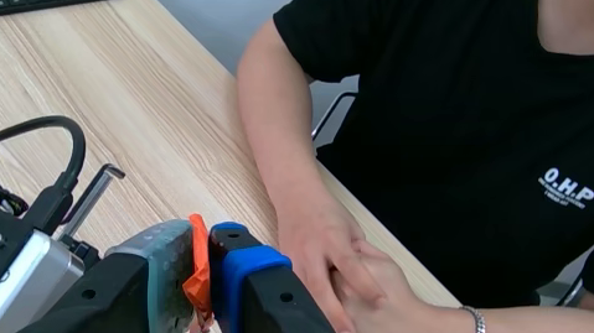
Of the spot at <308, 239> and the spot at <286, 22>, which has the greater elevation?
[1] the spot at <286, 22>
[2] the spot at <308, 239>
1
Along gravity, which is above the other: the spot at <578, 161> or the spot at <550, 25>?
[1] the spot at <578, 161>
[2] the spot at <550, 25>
2
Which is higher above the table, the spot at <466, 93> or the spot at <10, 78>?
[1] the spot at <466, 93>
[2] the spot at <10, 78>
1
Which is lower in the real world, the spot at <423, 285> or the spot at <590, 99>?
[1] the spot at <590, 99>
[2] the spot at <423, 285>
2
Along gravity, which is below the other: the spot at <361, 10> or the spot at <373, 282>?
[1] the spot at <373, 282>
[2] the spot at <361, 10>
1
